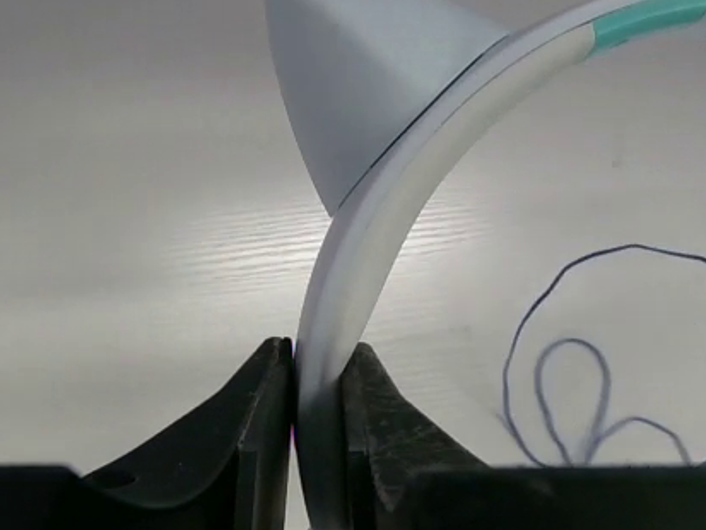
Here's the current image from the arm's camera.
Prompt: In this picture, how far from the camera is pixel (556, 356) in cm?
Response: 47.9 cm

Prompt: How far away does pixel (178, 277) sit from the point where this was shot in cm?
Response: 39.9 cm

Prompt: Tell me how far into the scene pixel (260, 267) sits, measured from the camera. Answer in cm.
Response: 41.7 cm

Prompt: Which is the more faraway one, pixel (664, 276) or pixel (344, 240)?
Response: Pixel (664, 276)

